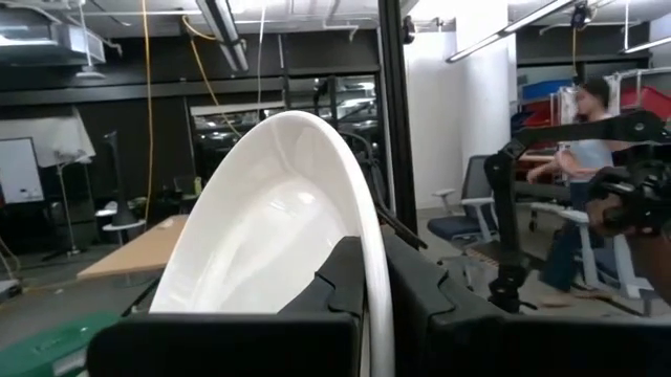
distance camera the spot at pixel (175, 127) 4173 mm
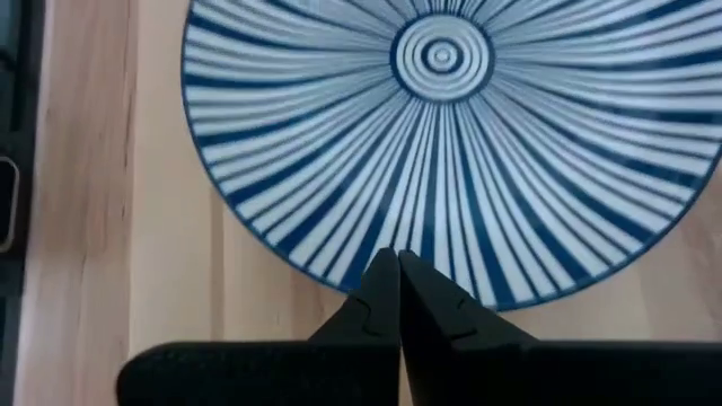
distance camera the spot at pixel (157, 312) 161 mm
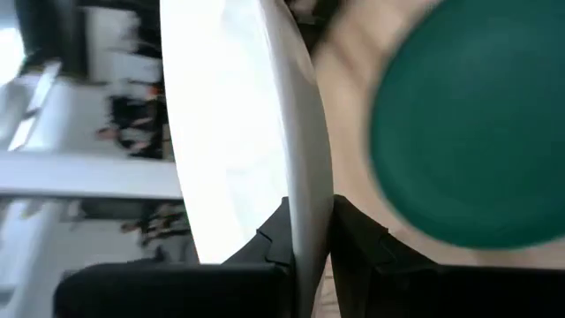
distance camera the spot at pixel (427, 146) 332 mm
